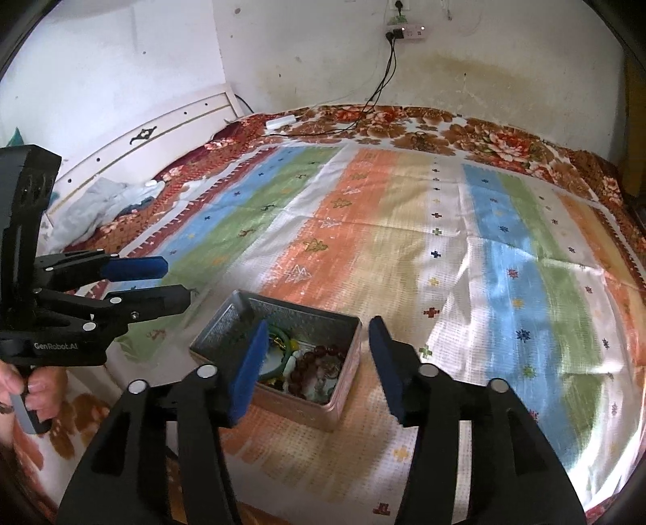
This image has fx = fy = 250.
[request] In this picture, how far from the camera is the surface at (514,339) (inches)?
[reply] About 9.2 inches from the camera.
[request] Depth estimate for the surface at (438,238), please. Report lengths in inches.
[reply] Roughly 14.9 inches.
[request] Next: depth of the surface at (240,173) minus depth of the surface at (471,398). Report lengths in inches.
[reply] 24.5 inches behind.
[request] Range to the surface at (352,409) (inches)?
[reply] 8.1 inches or so.
